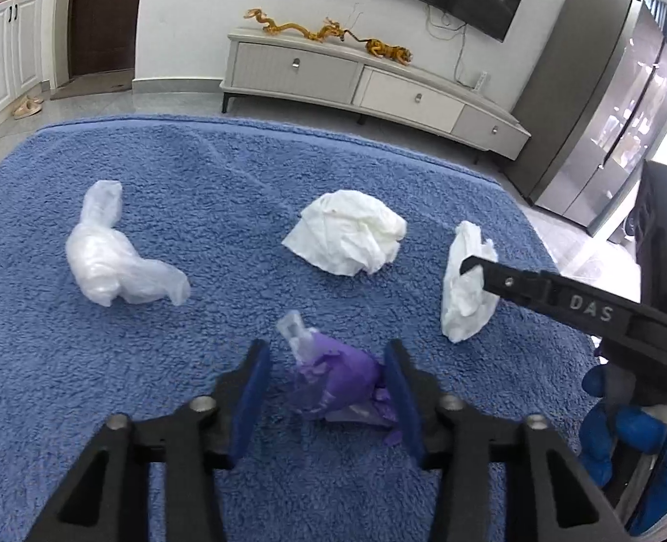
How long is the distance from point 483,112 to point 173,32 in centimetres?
177.4

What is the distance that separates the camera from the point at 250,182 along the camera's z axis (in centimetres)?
19.7

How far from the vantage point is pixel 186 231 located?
15.9 cm

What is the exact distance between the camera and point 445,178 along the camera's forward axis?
29.3cm

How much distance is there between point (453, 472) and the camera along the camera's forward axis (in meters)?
0.052

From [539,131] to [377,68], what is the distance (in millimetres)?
1151

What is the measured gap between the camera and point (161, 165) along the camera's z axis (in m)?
0.186

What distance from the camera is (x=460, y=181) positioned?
0.302 m

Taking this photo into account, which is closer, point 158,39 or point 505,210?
point 505,210

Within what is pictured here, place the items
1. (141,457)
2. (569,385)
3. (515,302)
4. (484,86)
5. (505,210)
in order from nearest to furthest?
(141,457)
(515,302)
(569,385)
(505,210)
(484,86)

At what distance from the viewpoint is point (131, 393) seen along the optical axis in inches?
3.87

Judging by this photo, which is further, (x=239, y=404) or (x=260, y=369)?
(x=260, y=369)

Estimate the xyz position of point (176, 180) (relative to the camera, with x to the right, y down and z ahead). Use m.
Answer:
(-0.109, -0.063, 0.181)

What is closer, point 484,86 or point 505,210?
point 505,210

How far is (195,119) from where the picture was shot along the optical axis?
0.234 meters

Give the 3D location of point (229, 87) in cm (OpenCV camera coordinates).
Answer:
(-47.6, -84.1, 112.7)

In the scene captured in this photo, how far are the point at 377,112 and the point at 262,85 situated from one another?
0.587 metres

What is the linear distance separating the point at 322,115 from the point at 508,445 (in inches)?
64.91

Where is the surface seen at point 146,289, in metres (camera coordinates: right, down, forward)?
(-0.082, 0.008, 0.113)

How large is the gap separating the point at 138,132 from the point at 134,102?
1543 millimetres

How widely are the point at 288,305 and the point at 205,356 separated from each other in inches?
1.94

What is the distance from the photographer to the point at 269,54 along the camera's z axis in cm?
103.9

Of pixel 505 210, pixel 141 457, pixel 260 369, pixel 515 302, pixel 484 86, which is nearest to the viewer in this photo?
pixel 141 457
